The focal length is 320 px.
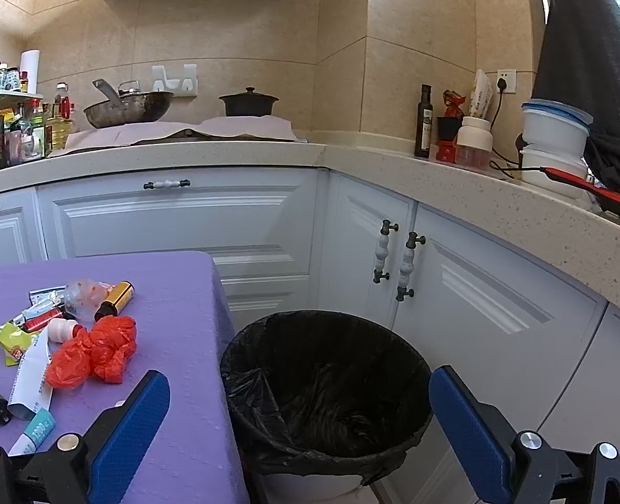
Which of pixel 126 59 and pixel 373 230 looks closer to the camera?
pixel 373 230

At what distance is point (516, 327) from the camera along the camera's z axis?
1.006 ft

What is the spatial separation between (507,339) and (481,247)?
0.118 meters

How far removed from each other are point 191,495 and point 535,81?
1120mm

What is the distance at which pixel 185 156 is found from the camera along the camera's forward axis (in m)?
0.709

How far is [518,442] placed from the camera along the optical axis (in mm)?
59

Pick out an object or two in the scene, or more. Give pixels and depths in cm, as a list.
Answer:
- white cabinets (479, 298): 36.9 cm
- bin (325, 388): 48.3 cm

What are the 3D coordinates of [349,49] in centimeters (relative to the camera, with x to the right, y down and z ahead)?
(13.5, -67.1, 90.5)

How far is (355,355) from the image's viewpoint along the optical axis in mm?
478

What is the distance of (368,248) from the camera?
0.655m

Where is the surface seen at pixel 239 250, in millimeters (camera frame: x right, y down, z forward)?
(-190, -5, 853)

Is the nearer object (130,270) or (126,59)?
(130,270)

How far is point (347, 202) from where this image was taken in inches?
29.41

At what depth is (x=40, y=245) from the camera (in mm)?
655

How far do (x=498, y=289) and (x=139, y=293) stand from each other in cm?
44.3

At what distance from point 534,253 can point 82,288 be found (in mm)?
471

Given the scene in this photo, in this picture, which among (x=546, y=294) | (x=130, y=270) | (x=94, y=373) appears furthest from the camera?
(x=130, y=270)

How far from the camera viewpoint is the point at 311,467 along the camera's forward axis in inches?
10.14
